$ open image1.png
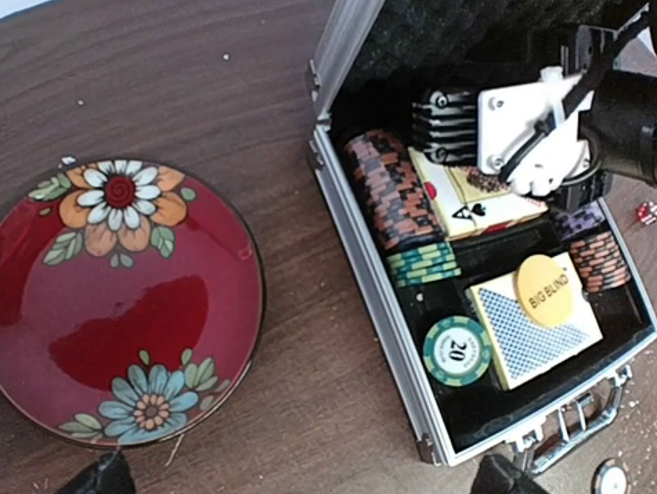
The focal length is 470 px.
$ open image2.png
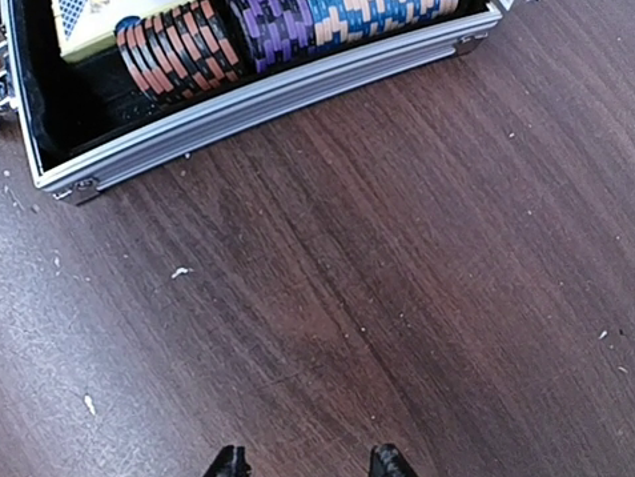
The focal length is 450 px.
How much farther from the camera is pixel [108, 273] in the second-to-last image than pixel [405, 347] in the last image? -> 0.054 meters
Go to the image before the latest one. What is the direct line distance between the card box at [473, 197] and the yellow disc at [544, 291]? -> Approximately 0.075 meters
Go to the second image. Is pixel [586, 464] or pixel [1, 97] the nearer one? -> Pixel [1, 97]
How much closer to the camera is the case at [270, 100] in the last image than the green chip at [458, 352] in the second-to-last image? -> 0.085 meters
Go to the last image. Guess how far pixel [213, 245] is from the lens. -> Approximately 0.177 meters
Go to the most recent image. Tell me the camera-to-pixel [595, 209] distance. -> Approximately 0.196 meters
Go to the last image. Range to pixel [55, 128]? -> Approximately 0.148 meters
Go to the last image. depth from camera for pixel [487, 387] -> Approximately 0.177 meters
